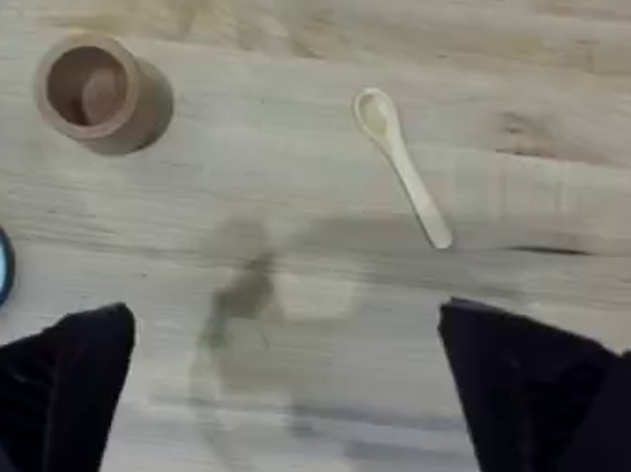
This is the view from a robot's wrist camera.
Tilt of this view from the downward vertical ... 5°
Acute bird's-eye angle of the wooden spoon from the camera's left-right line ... 64°
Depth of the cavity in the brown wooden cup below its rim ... 2.0 in
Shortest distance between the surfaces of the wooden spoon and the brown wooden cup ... 4.4 in
